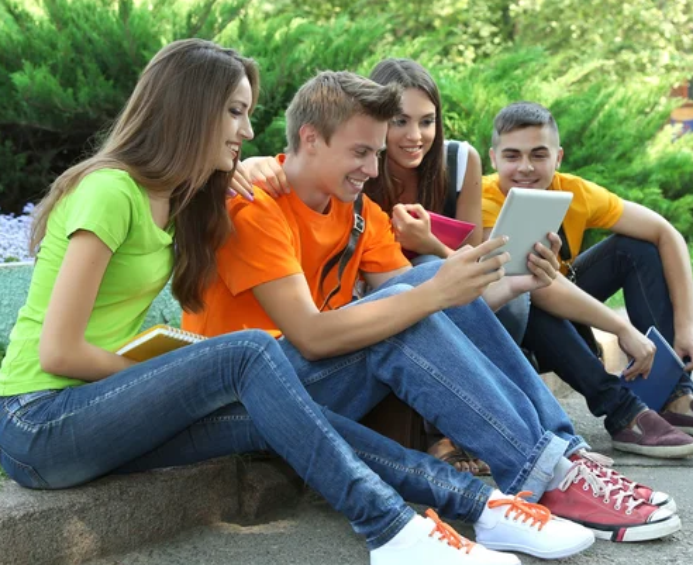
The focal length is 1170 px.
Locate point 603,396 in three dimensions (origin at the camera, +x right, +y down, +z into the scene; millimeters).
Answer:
(898, 399, 4087)

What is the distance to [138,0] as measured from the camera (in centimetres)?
761

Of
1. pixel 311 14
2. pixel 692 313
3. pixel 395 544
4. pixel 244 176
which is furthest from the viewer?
pixel 311 14

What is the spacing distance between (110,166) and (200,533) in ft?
3.44

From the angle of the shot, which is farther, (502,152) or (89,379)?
(502,152)

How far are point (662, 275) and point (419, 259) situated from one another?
1043mm

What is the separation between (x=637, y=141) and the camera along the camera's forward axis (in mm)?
9842

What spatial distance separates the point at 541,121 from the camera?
435 centimetres

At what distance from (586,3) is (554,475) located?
1706cm

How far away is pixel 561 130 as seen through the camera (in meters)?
8.86

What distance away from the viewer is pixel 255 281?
3218 millimetres

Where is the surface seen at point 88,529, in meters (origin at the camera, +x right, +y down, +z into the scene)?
(-0.65, 0.62, 2.95)

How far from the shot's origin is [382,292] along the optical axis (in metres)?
3.16

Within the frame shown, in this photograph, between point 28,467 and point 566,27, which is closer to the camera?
point 28,467

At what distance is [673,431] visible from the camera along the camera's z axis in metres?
4.08

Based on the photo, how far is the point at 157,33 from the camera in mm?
7153

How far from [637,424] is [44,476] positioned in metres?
2.14

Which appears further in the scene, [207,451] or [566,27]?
[566,27]

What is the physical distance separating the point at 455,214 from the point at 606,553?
1.64 m

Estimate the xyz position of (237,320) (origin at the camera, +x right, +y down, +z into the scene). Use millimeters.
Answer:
(-324, 113, 3466)

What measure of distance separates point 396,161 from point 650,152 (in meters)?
6.63

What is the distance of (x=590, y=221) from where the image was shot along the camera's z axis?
176 inches

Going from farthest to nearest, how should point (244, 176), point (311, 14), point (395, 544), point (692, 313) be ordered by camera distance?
point (311, 14) → point (692, 313) → point (244, 176) → point (395, 544)
